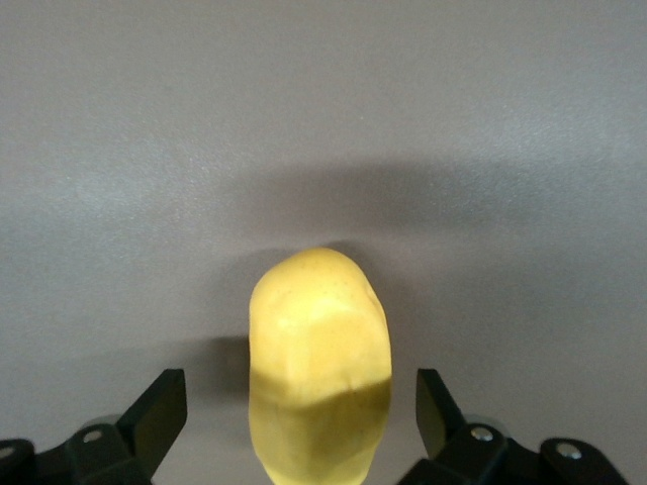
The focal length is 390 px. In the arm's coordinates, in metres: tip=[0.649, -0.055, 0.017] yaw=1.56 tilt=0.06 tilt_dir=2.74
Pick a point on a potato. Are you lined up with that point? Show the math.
Potato: pixel (319, 359)
Where the gripper would land: (302, 394)
Offset right in the image: about 0.009 m
Offset up in the image: about 0.028 m
Image right, in the arm's axes = (cos(yaw), sin(yaw)) = (cos(1.56), sin(1.56)) = (0.011, 1.000)
Image up, in the arm's axes = (-sin(yaw), cos(yaw)) = (-1.000, 0.011)
Move = offset right * image right + offset up * image up = 0.009 * (0.011, 1.000) + 0.028 * (-1.000, 0.011) = (-0.028, 0.009) m
Goal = tip + move = (0.649, -0.055) + (-0.028, 0.009) = (0.621, -0.046) m
Length of the move = sqrt((-0.028)^2 + 0.009^2) = 0.029 m
Lined up (within 0.02 m)? 0.029 >= 0.02, so no
